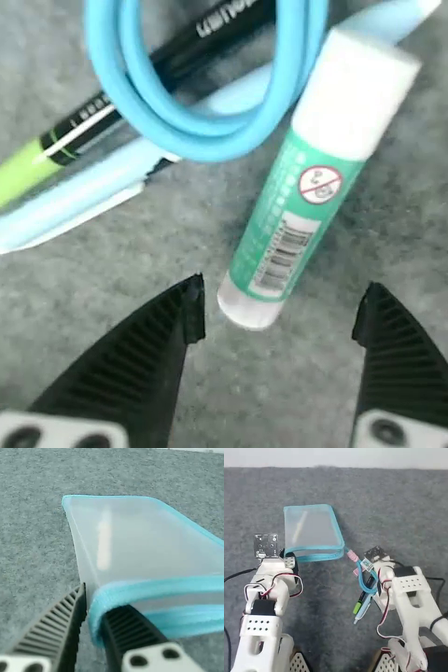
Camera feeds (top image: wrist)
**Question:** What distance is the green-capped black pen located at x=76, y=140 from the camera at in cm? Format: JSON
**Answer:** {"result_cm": 11.0}

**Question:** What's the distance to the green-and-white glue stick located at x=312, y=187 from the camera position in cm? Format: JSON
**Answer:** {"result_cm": 9.5}

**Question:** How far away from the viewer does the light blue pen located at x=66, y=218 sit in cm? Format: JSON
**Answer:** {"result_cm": 12.5}

